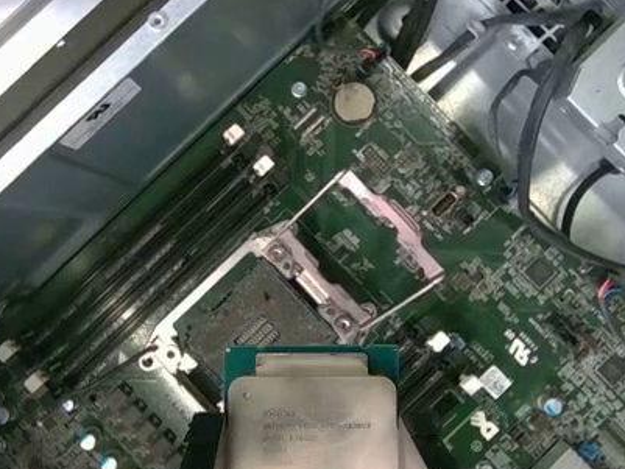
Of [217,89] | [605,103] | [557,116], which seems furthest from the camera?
[557,116]

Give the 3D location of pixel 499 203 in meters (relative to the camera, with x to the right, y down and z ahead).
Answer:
(0.091, -0.016, 0.308)

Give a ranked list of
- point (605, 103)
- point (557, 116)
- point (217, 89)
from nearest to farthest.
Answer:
point (605, 103), point (217, 89), point (557, 116)

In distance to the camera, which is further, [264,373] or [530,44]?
[530,44]

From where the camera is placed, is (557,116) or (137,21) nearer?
(137,21)

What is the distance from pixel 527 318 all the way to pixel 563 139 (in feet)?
0.309

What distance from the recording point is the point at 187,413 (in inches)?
11.79

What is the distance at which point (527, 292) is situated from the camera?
0.308 m

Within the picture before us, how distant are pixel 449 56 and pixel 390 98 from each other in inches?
1.75

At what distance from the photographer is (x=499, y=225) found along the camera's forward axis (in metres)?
0.308

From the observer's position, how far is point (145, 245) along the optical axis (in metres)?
0.300

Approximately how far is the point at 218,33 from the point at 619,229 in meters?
0.231

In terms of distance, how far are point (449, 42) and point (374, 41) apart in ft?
0.130

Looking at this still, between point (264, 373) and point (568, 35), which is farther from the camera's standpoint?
point (568, 35)

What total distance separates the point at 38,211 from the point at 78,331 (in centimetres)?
9.5

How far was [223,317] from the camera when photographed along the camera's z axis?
0.299m

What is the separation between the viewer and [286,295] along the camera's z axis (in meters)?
0.300

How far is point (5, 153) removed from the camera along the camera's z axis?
0.152 metres

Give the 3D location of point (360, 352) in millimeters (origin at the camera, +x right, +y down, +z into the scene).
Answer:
(13, 32, 170)

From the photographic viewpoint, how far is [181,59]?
0.203m

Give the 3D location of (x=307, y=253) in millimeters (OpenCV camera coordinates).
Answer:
(-3, 9, 298)

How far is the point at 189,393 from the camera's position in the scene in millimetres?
298

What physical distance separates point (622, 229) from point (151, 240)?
9.37 inches
